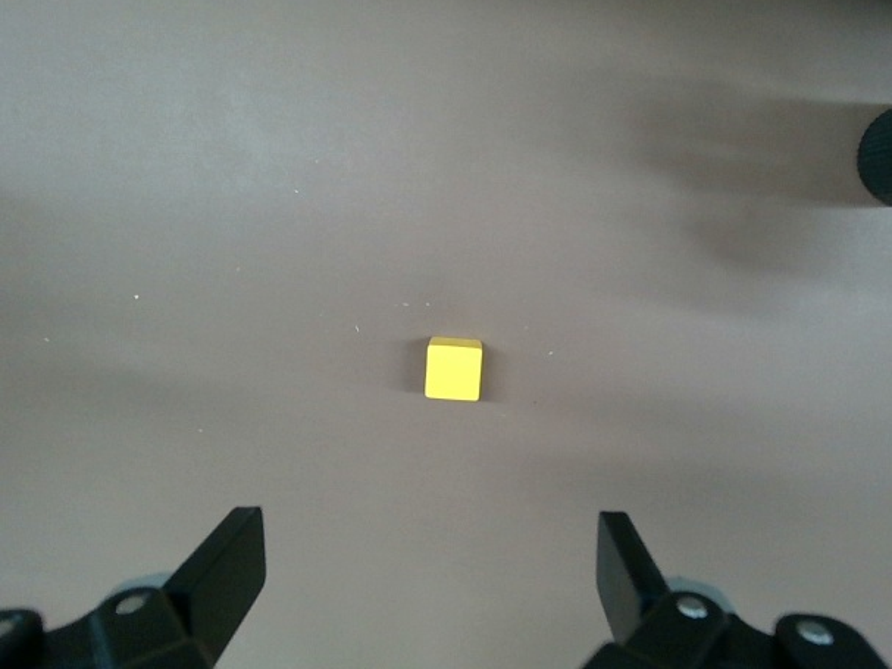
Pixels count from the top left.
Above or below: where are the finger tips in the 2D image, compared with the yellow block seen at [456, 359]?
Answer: Below.
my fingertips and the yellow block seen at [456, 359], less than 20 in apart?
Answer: Yes.
